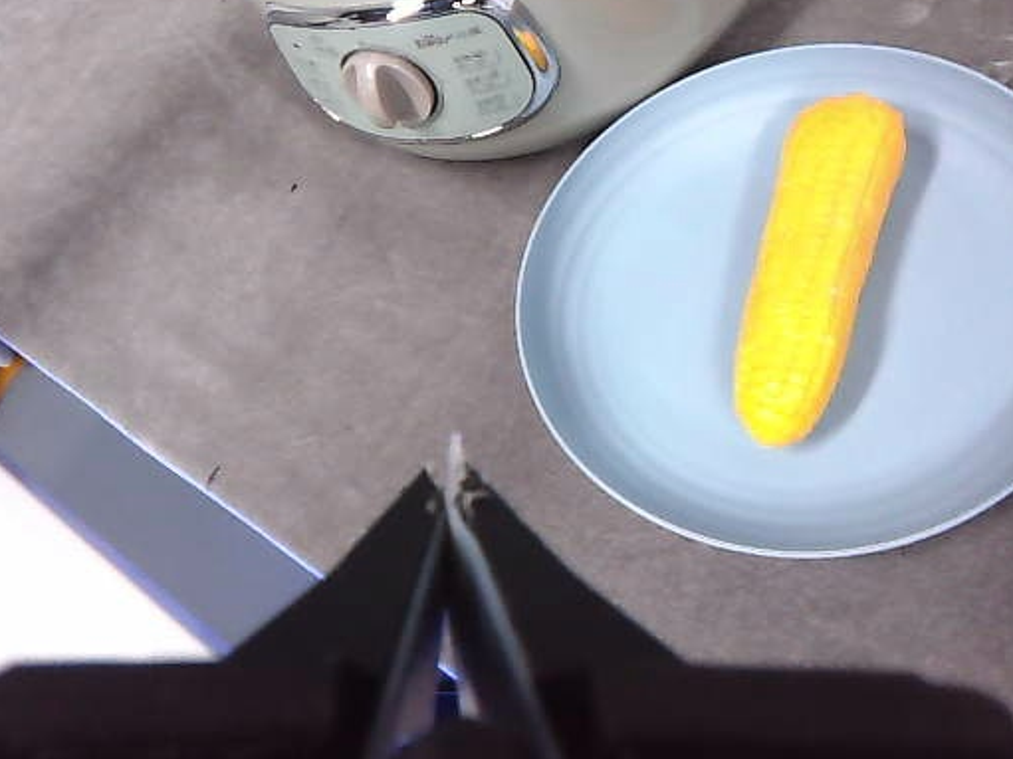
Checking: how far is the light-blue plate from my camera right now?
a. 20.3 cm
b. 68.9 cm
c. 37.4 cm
c.
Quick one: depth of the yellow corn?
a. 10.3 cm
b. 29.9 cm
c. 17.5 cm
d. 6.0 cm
b.
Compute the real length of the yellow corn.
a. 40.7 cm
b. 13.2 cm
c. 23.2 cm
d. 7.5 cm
b.
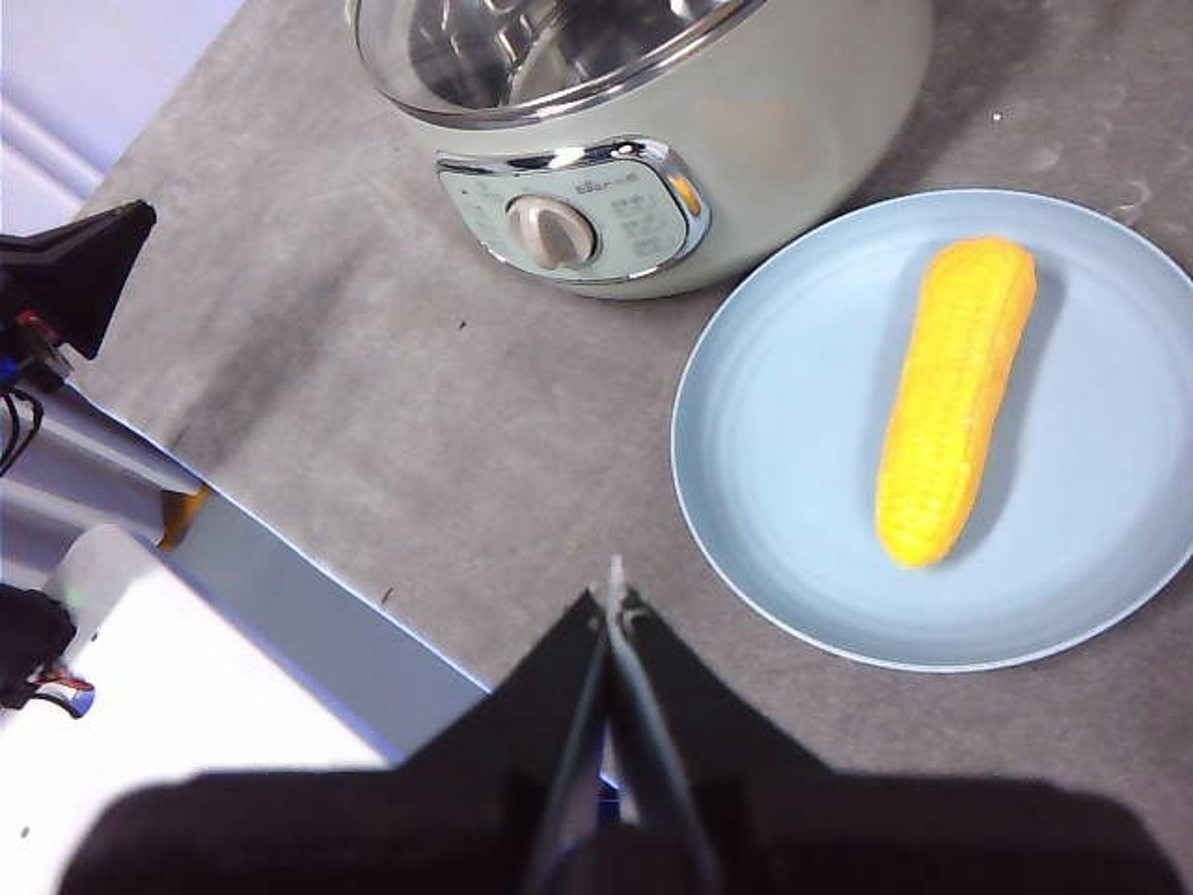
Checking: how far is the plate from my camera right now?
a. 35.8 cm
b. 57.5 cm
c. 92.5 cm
a.
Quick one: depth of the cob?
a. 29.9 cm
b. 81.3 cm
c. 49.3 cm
a.
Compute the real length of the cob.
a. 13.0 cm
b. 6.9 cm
a.
